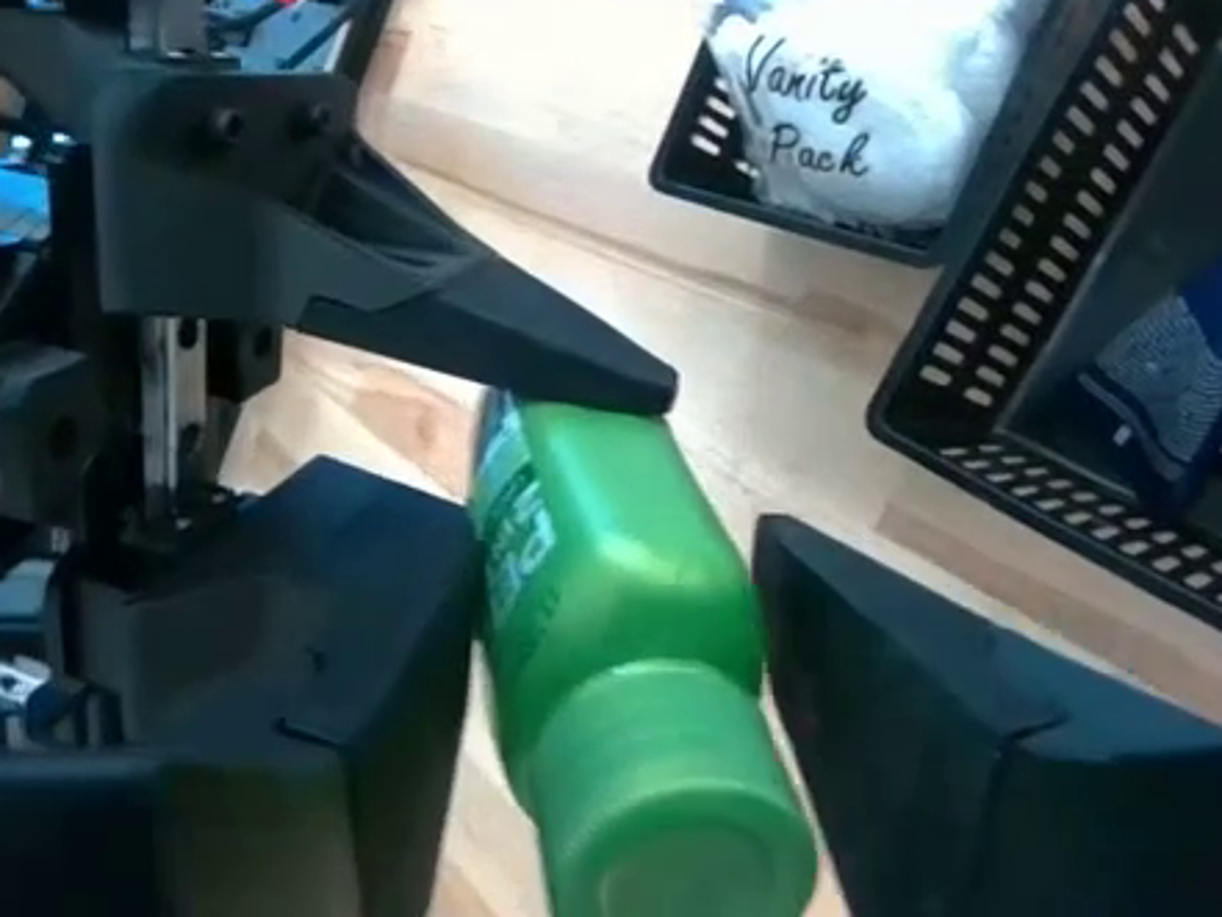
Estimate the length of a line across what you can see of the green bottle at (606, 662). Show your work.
Physical size ~ 2.7 cm
Endpoints: (494, 689), (758, 626)
Size in pixels = sqrt((758 - 494)**2 + (689 - 626)**2) = 271 px
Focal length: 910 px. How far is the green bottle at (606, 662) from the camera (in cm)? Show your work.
Distance from the camera = focal length * physical size / size in pixels = 910 * 2.7 / 271 = 9.1 cm
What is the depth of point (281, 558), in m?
0.148
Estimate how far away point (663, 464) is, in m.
0.108
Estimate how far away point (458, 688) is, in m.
0.091
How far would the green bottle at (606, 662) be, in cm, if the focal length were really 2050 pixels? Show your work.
Distance from the camera = focal length * physical size / size in pixels = 2050 * 2.7 / 271 = 20.4 cm
